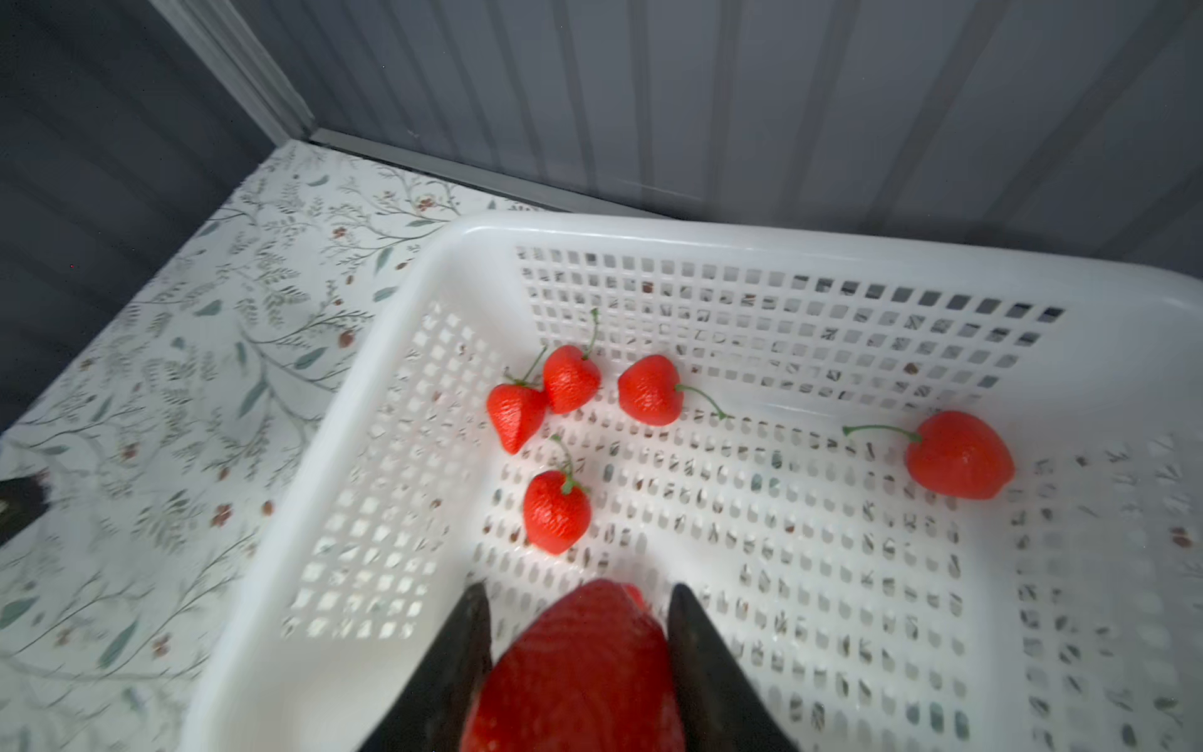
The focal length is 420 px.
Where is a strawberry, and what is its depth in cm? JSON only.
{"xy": [570, 371], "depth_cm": 26.4}
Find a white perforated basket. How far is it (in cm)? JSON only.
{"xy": [921, 620], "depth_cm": 20.5}
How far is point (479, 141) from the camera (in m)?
0.414
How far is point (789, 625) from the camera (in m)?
0.216
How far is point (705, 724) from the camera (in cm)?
6.8
